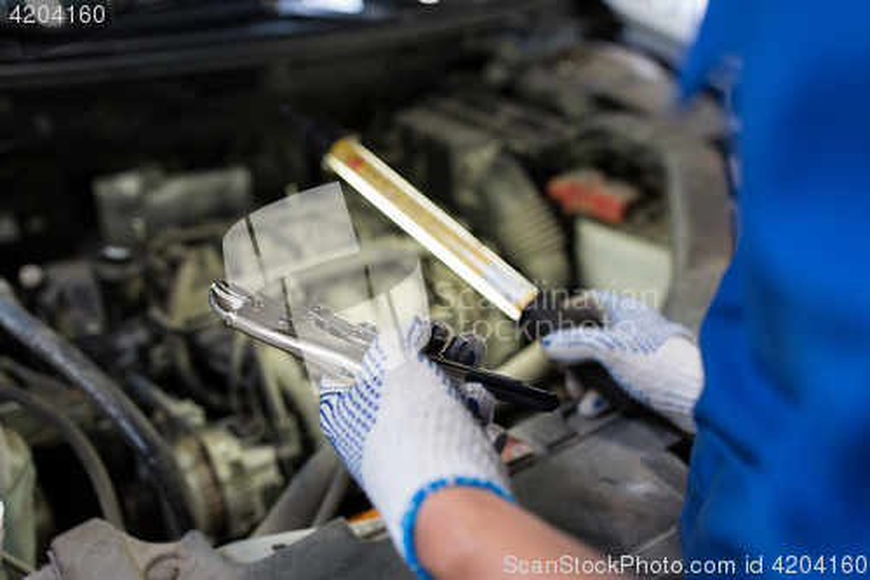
**Question:** Could you tell me the width of the blue and white work glove located at (411, 429)? Report lengths in mm. Number only.
**Answer:** 93

**Question:** The blue and white work glove located at (411, 429) — depth? Report lengths in mm. Number only.
**Answer:** 513

**Question:** What is the longest measurement of the metal pliers? Report lengths in mm. Number only.
**Answer:** 232

